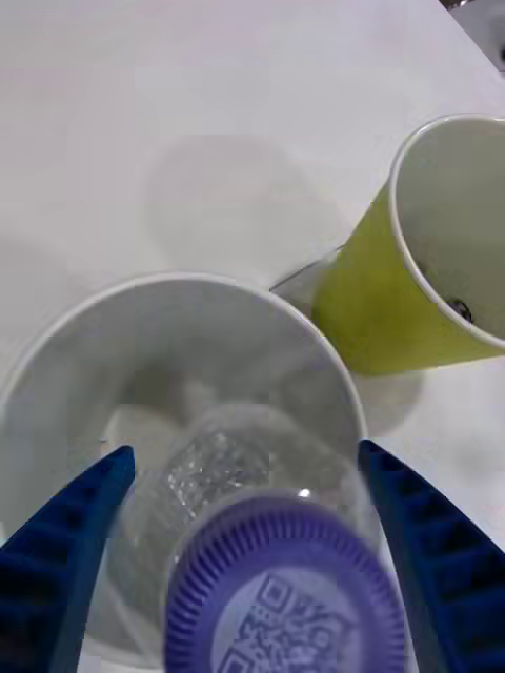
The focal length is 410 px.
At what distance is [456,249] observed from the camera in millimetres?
459

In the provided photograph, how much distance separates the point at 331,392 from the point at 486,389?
369mm

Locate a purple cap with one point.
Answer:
(283, 590)

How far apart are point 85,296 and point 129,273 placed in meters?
0.056

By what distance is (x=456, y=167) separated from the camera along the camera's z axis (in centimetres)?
37.4

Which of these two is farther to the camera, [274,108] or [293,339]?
[274,108]

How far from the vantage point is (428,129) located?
31.8cm

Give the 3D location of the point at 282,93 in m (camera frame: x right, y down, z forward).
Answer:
(0.046, -0.360, 0.602)

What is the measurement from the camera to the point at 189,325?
31.9 centimetres

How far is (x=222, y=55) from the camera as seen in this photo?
1.967ft

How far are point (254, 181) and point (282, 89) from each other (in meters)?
0.171

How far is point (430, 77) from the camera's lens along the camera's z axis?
2.205ft

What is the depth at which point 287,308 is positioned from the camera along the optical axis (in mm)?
257

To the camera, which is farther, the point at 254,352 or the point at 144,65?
the point at 144,65

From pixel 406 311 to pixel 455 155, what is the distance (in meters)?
0.158

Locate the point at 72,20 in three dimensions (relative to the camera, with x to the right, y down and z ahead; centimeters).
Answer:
(-24.8, -44.1, 56.7)

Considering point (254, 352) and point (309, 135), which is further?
point (309, 135)

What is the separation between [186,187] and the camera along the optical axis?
527 mm
